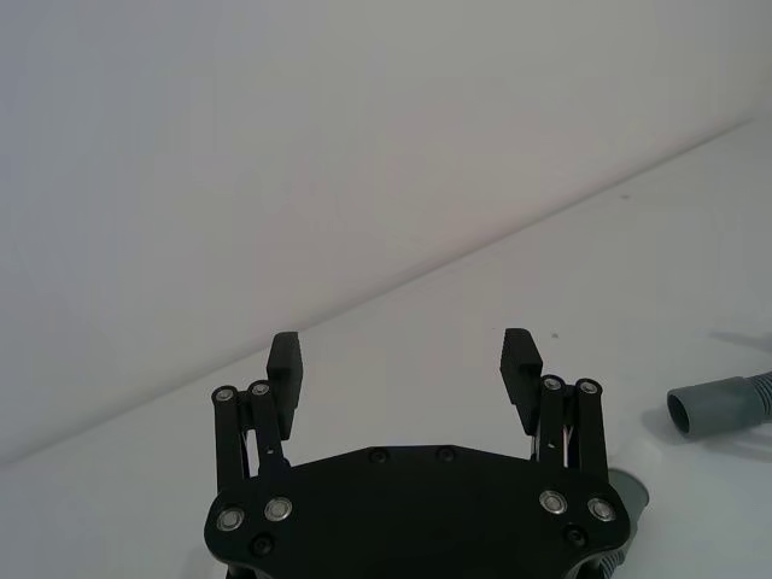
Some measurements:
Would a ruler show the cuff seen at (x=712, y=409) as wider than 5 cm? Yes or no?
no

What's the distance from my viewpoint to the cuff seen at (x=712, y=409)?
0.249 m

